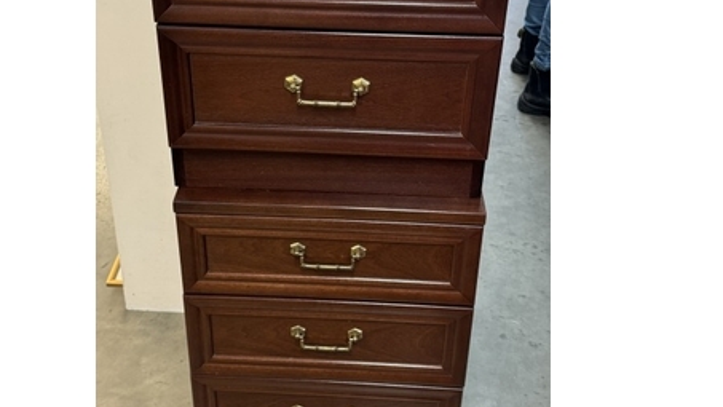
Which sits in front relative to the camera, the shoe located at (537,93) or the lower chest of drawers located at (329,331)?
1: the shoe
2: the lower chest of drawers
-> 2
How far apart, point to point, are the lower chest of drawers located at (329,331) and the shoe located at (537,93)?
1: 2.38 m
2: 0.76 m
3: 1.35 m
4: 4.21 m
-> 3
